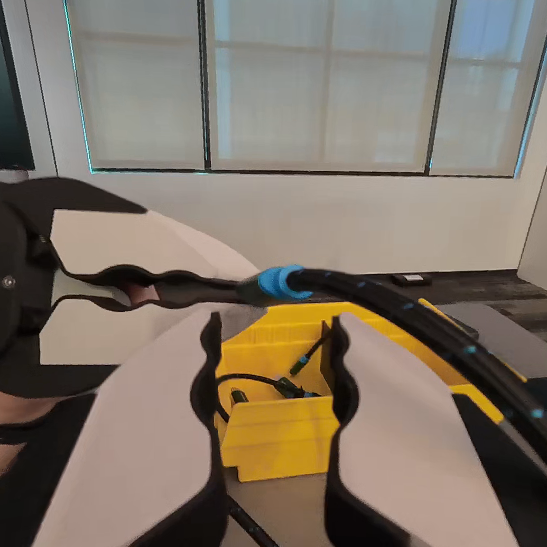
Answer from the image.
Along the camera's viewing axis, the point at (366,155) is 121 inches out.
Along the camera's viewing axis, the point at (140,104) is 108 inches out.
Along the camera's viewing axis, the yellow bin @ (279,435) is 14 inches out.
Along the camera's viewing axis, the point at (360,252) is 126 inches out.
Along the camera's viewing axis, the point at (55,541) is 2 inches out.
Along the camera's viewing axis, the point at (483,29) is 118 inches out.
